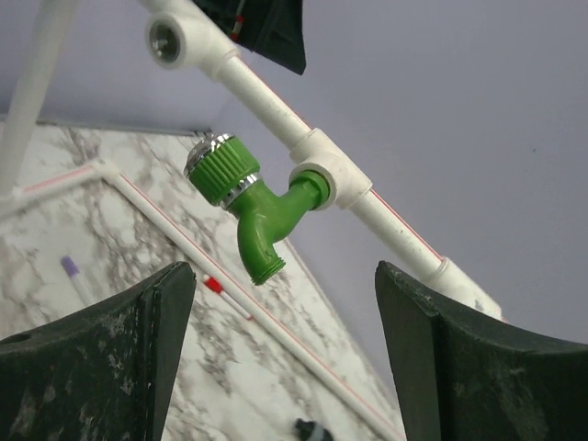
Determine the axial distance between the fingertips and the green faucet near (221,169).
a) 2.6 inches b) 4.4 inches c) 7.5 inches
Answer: a
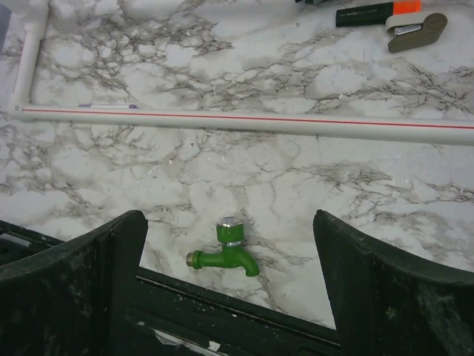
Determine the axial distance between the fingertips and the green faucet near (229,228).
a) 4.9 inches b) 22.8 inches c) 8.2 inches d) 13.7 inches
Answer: a
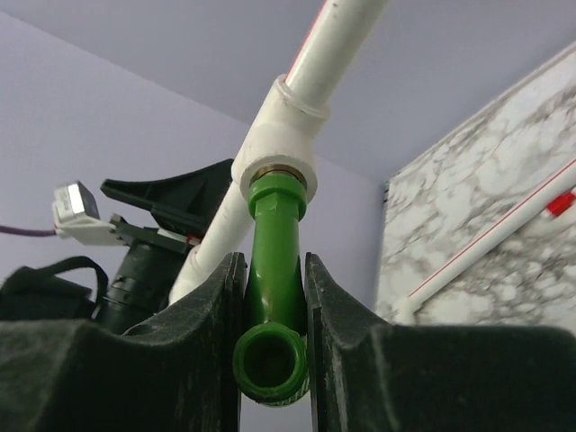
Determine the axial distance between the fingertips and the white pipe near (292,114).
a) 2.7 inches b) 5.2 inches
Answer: a
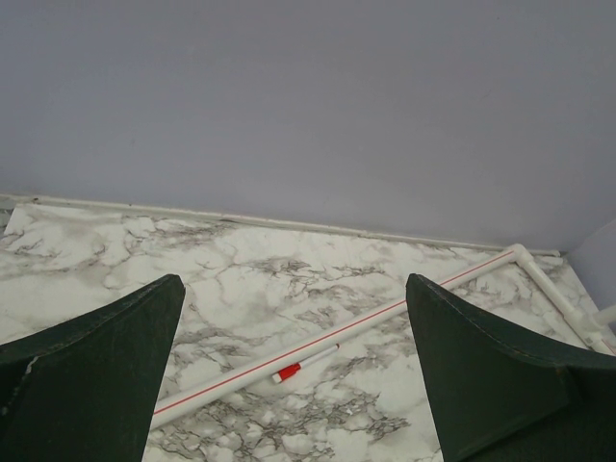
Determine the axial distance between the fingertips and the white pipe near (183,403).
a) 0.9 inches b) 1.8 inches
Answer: b
